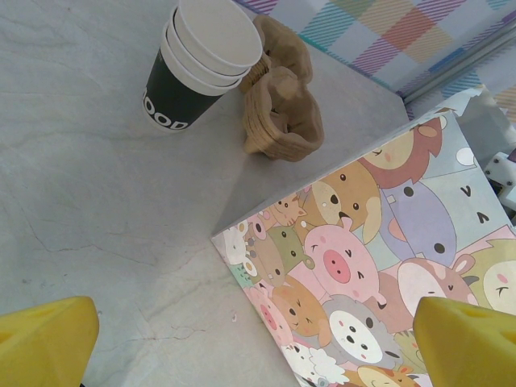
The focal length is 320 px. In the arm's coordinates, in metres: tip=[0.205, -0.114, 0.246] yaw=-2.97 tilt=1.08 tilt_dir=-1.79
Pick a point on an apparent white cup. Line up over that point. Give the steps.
Apparent white cup: at (219, 35)
Going straight down, the gripper lands at: (91, 349)
Error right in the image ~ 0.022 m
Error up in the image ~ 0.245 m
Image right, in the arm's axes = (cos(yaw), sin(yaw)) = (cos(-2.97), sin(-2.97)) = (-0.985, -0.171)
Image up, in the arm's axes = (-sin(yaw), cos(yaw)) = (0.171, -0.985)
Move = error right * image right + error up * image up = 0.022 * (-0.985, -0.171) + 0.245 * (0.171, -0.985) = (0.020, -0.245) m
New position = tip + move = (0.205, -0.114) + (0.020, -0.245) = (0.225, -0.359) m
Length of the move = sqrt(0.020**2 + (-0.245)**2) = 0.246 m
Lined up before the move (within 0.02 m)? 0.246 >= 0.02, so no
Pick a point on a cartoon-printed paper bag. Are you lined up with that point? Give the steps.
Cartoon-printed paper bag: at (335, 264)
Going straight down, the gripper lands at: (91, 349)
Error right in the image ~ 0.125 m
Error up in the image ~ 0.052 m
Image right, in the arm's axes = (cos(yaw), sin(yaw)) = (cos(-2.97), sin(-2.97)) = (-0.985, -0.171)
Image up, in the arm's axes = (-sin(yaw), cos(yaw)) = (0.171, -0.985)
Move = error right * image right + error up * image up = 0.125 * (-0.985, -0.171) + 0.052 * (0.171, -0.985) = (-0.114, -0.073) m
New position = tip + move = (0.205, -0.114) + (-0.114, -0.073) = (0.091, -0.187) m
Length of the move = sqrt((-0.114)**2 + (-0.073)**2) = 0.135 m
Lined up (within 0.02 m)? 0.135 >= 0.02, so no
